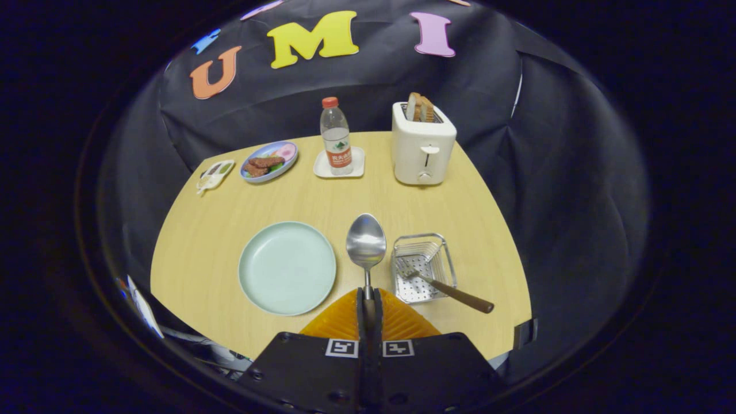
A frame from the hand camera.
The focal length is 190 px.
1. what depth is the pale wooden table at (230, 229) at
Reply in plain English.
In this image, the depth of the pale wooden table at (230, 229) is roughly 36.7 centimetres.
2. is the camera less than 55 centimetres away from the point at (490, 210)
Yes
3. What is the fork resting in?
A metal wire basket.
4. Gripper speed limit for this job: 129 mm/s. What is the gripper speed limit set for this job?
129 mm/s.
5. What depth does the camera see the small white tray at (326, 170) at? Reply in plain English.
From the lens, the small white tray at (326, 170) is about 48.3 centimetres away.
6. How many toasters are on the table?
One.
7. In this picture, how far from the camera is the round pale green plate at (287, 268)? Reply in plain English.
The z-distance from the camera to the round pale green plate at (287, 268) is 30.5 centimetres.
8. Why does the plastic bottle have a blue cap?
It doesn't; the cap is red.
